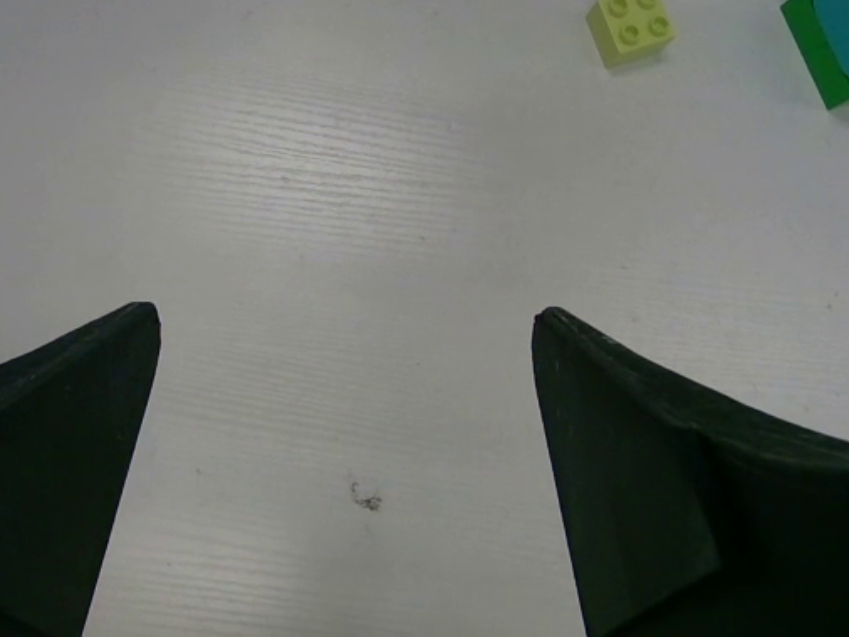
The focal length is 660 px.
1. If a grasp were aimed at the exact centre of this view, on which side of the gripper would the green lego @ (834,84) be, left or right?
right
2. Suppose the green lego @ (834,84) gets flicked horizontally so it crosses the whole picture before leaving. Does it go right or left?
left
